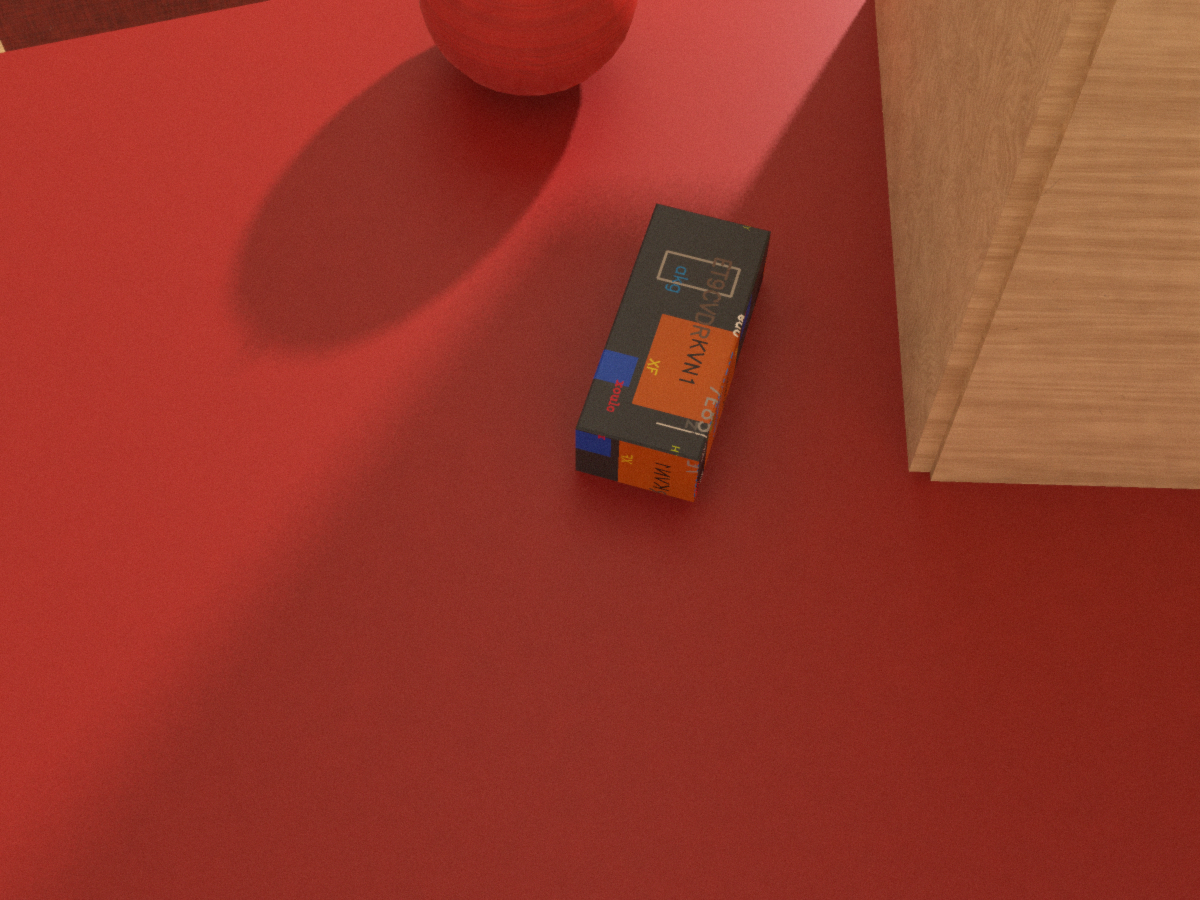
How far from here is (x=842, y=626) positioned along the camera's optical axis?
538mm

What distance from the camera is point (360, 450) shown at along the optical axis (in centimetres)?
56.9

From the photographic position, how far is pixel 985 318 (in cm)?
48.6

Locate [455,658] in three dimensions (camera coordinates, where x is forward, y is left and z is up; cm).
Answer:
(53.1, 4.6, -6.7)

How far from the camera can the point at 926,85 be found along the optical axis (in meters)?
0.556

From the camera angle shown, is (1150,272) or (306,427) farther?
(306,427)

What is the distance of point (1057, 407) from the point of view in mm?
521

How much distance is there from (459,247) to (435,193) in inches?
1.07

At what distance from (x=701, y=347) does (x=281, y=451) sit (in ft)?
0.487

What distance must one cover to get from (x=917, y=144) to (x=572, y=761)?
0.788 feet

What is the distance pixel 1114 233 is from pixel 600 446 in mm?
181

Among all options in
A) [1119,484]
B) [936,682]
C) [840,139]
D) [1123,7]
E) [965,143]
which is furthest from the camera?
[840,139]

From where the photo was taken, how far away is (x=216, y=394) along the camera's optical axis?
57.9 cm

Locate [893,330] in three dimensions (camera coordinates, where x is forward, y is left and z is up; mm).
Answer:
(596, -106, 43)

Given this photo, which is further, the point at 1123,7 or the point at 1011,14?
the point at 1011,14

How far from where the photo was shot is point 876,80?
654 mm

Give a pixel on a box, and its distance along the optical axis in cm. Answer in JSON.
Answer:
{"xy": [672, 353], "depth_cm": 55.4}

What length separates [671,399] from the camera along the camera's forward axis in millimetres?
545
